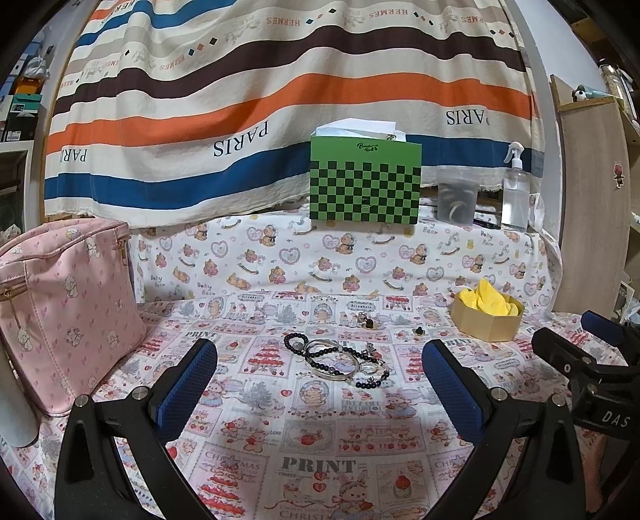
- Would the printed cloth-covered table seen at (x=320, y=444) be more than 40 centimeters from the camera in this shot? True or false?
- False.
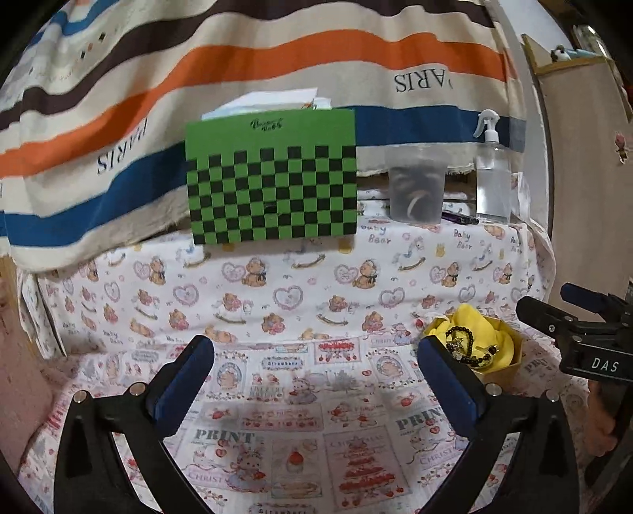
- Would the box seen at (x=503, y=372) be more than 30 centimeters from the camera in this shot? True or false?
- False.
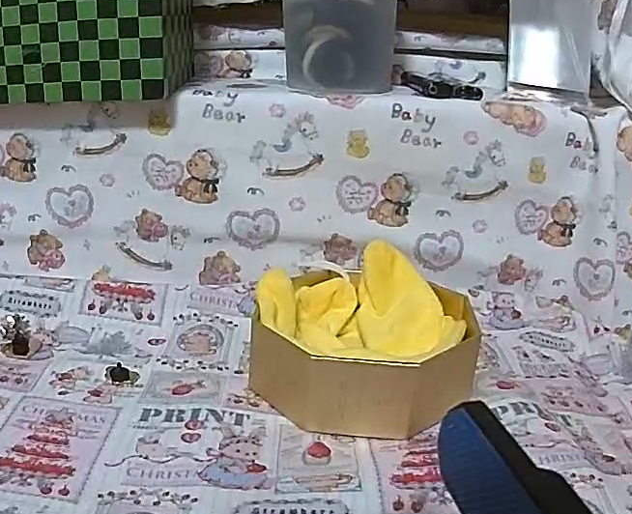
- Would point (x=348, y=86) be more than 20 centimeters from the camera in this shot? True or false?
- True.
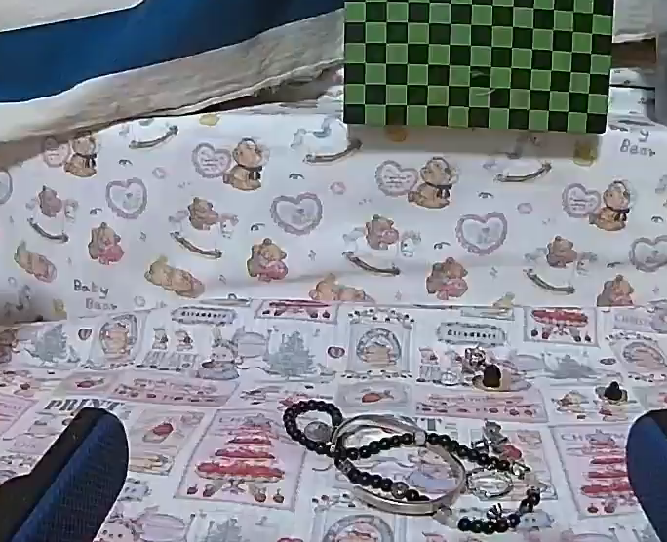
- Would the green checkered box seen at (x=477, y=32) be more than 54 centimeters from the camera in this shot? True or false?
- False.
